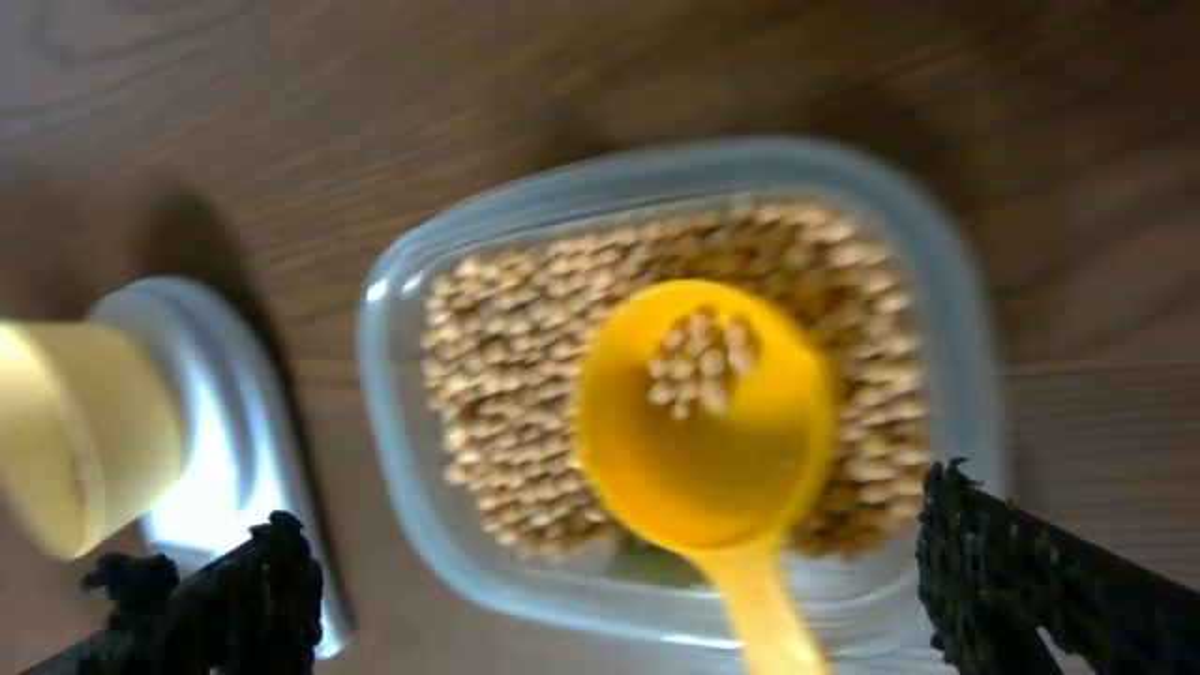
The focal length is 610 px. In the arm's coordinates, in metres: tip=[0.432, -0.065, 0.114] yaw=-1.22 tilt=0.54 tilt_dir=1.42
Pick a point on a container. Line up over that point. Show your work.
Container: pixel (614, 190)
Where the gripper would land: (728, 421)
Error right in the picture ≈ -0.025 m
Error up in the picture ≈ 0.059 m
Picture right, in the arm's axes = (cos(yaw), sin(yaw)) = (cos(-1.22), sin(-1.22)) = (0.344, -0.939)
Picture up, in the arm's axes = (-sin(yaw), cos(yaw)) = (0.939, 0.344)
Move = error right · picture right + error up · picture up = -0.025 · (0.344, -0.939) + 0.059 · (0.939, 0.344) = (0.047, 0.044) m
New position = tip + move = (0.432, -0.065) + (0.047, 0.044) = (0.479, -0.021) m
Distance to move = √(0.047² + 0.044²) = 0.064 m
Lined up before moving (within 0.02 m)? 0.064 ≥ 0.02, so no
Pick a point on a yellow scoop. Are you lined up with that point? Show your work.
Yellow scoop: pixel (709, 480)
Where the gripper would land: (728, 421)
Error right in the picture ≈ -0.003 m
Error up in the picture ≈ -0.014 m
Picture right, in the arm's axes = (cos(yaw), sin(yaw)) = (cos(-1.22), sin(-1.22)) = (0.344, -0.939)
Picture up, in the arm's axes = (-sin(yaw), cos(yaw)) = (0.939, 0.344)
Move = error right · picture right + error up · picture up = -0.003 · (0.344, -0.939) + (-0.014) · (0.939, 0.344) = (-0.014, -0.002) m
New position = tip + move = (0.432, -0.065) + (-0.014, -0.002) = (0.418, -0.067) m
Distance to move = √((-0.014)² + (-0.002)²) = 0.014 m
Lined up (within 0.02 m)? 0.014 < 0.02, so yes
